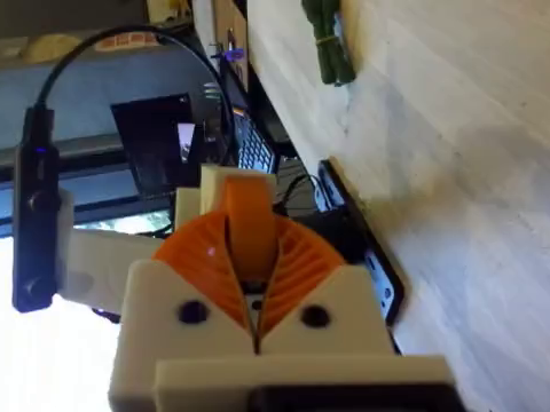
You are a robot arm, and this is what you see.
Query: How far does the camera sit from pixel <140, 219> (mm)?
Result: 3307
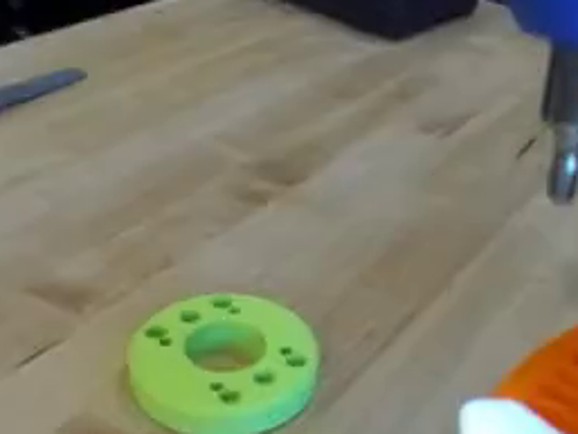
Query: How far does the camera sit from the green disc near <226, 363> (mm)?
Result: 407
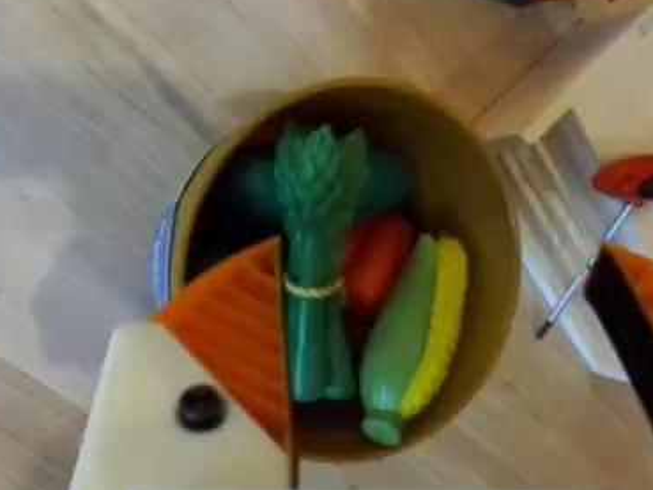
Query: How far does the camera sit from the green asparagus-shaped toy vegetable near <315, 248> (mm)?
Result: 250
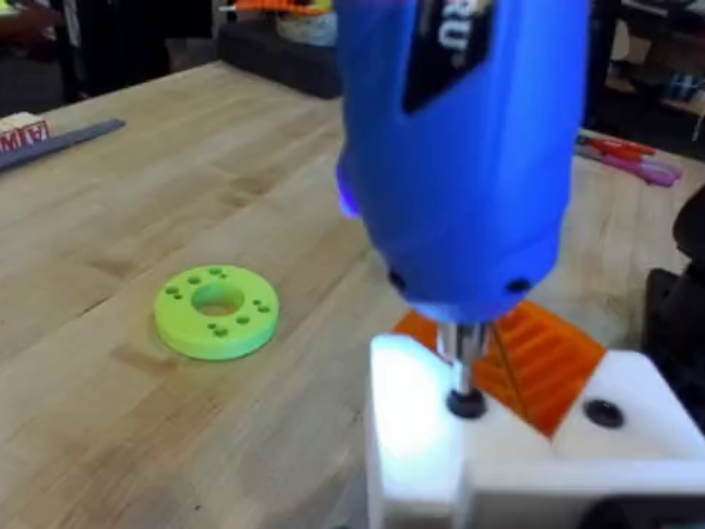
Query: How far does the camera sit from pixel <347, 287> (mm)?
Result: 454
